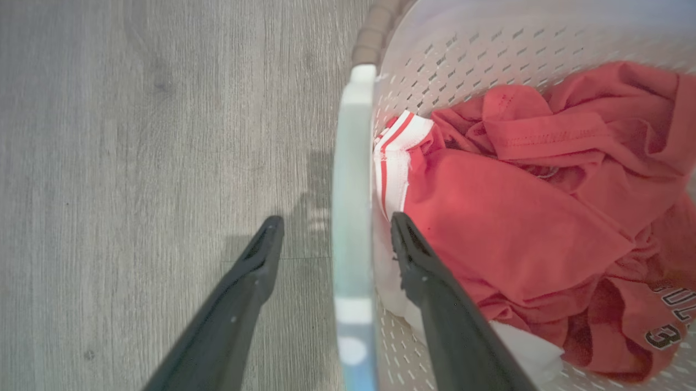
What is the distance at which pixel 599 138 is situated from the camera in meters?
0.173

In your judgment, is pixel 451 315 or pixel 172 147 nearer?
pixel 451 315

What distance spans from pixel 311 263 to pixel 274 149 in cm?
10.8

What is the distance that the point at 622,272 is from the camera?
18.5 cm

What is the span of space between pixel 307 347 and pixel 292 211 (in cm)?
11.9

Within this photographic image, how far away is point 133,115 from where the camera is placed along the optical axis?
24.6cm

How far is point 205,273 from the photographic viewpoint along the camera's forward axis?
23.8 centimetres

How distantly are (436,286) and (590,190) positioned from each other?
18.3 cm

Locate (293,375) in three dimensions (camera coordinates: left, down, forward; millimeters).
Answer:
(47, 156, 235)

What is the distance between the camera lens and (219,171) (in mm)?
244

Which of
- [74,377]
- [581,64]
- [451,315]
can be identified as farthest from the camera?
[74,377]

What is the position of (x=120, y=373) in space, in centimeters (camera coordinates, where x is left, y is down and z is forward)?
(20.2, 15.9, 23.2)

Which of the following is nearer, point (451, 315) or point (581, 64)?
point (451, 315)

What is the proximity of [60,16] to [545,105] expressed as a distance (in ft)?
1.502

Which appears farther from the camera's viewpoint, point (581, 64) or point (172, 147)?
point (172, 147)

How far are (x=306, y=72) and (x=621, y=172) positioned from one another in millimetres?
259

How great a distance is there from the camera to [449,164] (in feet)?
0.629

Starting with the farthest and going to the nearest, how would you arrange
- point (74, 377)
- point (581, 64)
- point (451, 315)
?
point (74, 377) > point (581, 64) > point (451, 315)

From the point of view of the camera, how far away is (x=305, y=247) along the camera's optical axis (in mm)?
241

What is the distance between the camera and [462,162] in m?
0.192

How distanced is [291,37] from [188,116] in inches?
4.83

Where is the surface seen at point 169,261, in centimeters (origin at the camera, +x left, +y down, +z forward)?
(15.9, 5.9, 23.9)

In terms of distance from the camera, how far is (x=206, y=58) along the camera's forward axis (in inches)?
9.85
